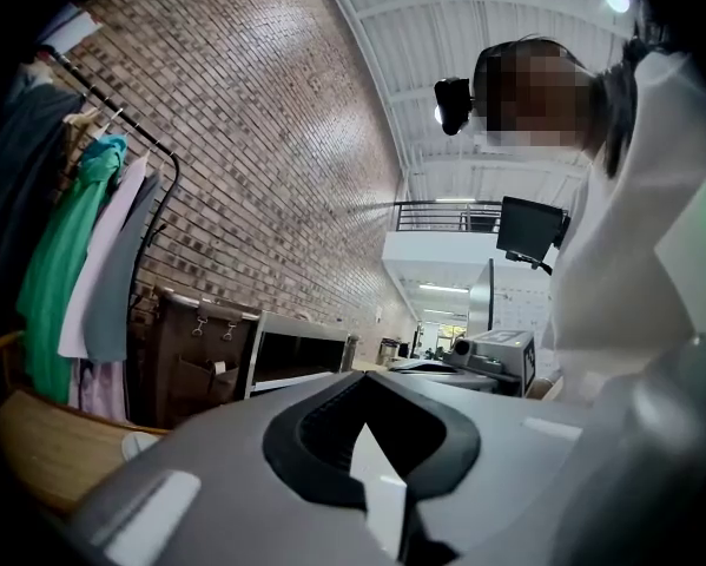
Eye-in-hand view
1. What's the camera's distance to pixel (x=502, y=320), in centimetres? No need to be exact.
165 cm
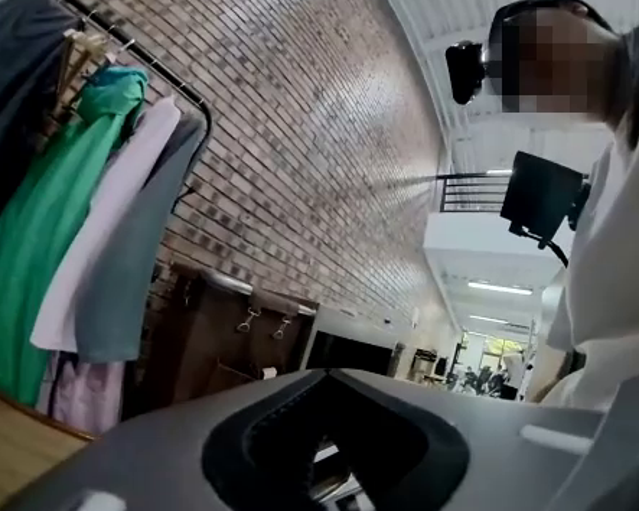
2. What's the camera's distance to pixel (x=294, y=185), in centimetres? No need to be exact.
113 cm
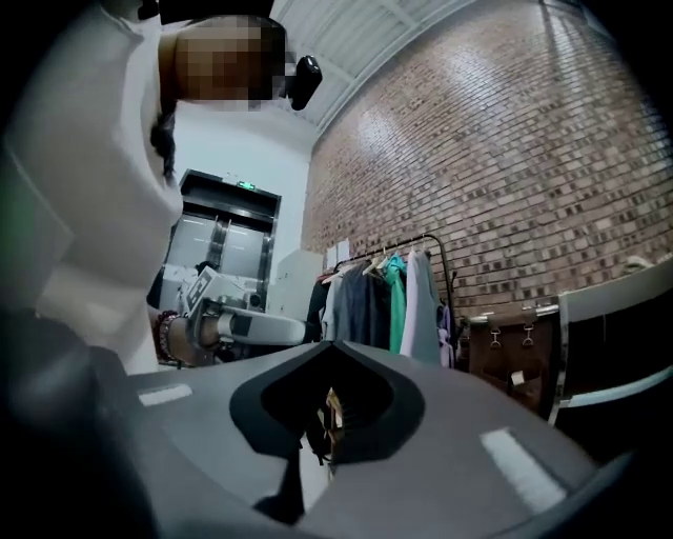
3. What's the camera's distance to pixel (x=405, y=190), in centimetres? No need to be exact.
120 cm
